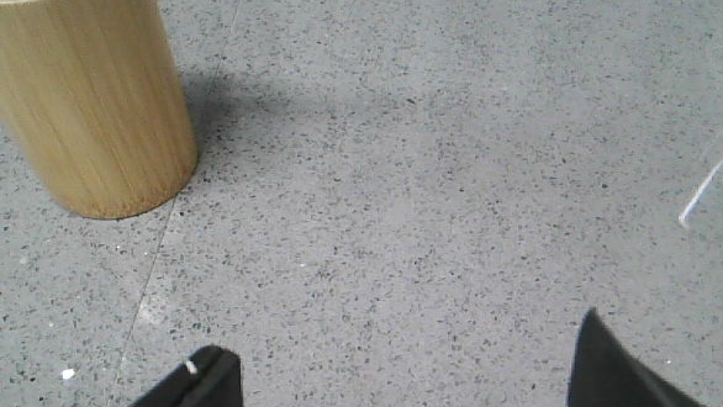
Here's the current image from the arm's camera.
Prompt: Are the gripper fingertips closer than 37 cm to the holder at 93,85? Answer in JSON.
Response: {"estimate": true}

